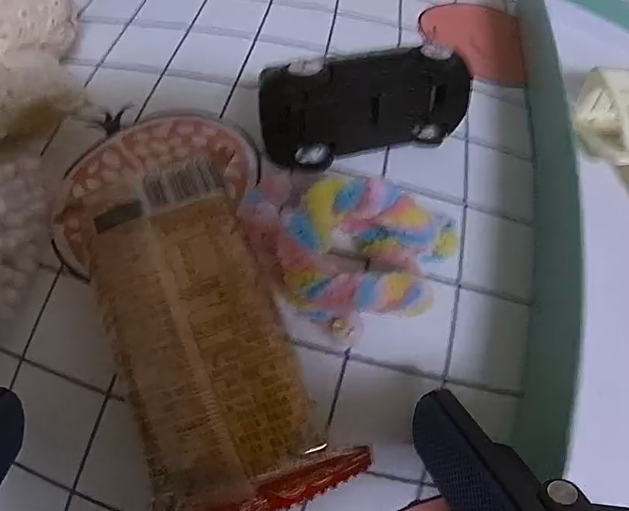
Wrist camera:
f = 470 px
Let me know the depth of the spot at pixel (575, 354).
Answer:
Close to 101 millimeters.
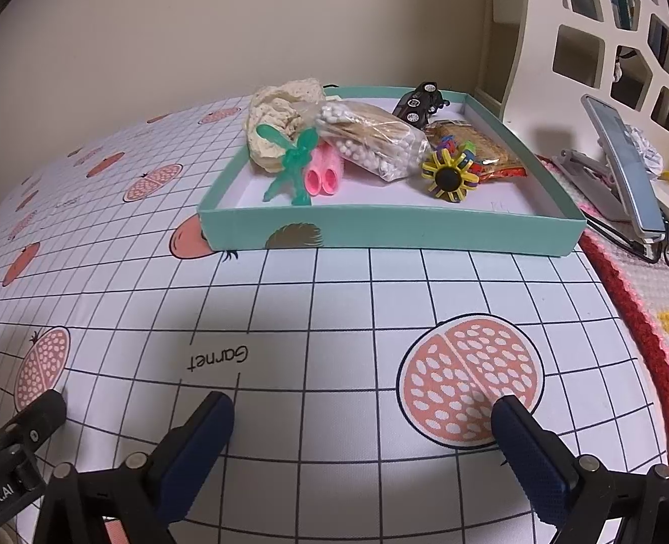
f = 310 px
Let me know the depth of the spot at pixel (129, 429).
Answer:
Close to 105 millimeters.
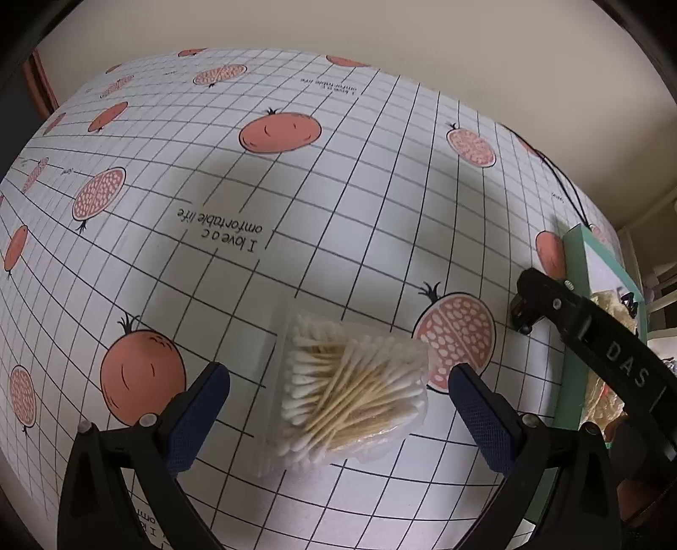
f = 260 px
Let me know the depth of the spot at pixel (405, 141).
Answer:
Close to 206 millimeters.
